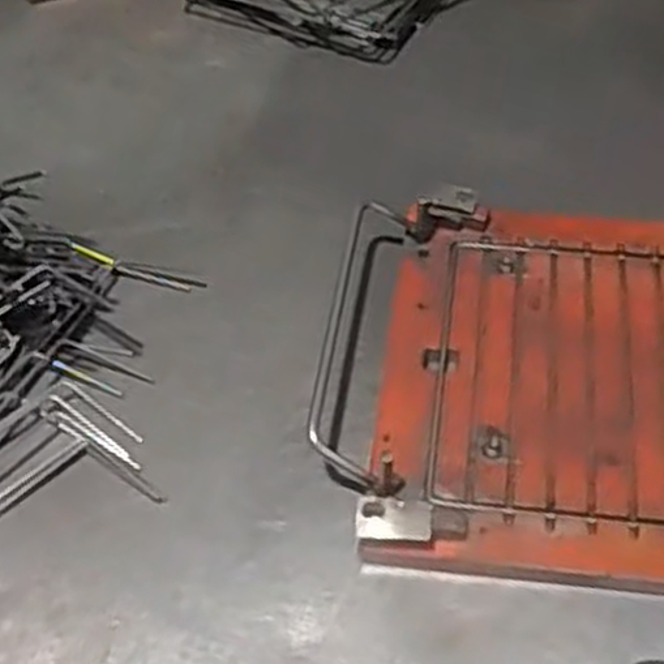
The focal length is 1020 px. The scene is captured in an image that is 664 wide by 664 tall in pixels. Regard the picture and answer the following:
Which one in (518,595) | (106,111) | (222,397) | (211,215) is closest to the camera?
(518,595)

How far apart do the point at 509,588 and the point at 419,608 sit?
1.74 inches

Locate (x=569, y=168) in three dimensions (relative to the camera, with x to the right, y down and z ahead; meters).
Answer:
(0.163, -0.112, 0.693)

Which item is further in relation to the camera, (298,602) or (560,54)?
(560,54)

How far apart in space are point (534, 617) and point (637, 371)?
15.0 centimetres

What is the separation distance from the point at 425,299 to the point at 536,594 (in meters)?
0.18

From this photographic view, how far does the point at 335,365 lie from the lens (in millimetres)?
576

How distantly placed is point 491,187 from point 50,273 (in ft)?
0.97

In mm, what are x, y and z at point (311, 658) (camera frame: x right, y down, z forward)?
(-9, 151, 477)

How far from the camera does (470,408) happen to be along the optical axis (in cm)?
54.2

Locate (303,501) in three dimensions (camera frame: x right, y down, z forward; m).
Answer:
(-0.015, 0.087, 0.526)

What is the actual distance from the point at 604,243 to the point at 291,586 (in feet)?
0.92

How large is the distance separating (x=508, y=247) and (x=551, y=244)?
0.03 m

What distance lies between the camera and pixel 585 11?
80.2 cm

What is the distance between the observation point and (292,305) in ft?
2.00

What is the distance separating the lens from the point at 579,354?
0.56 meters

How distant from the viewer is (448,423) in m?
0.54

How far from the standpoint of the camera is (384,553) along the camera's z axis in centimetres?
49.3

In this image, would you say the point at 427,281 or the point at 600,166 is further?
the point at 600,166

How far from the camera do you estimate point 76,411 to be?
0.56 meters

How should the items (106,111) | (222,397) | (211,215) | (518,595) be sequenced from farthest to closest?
(106,111) → (211,215) → (222,397) → (518,595)

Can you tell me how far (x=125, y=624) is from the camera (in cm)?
49.1

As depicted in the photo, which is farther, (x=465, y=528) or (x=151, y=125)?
(x=151, y=125)
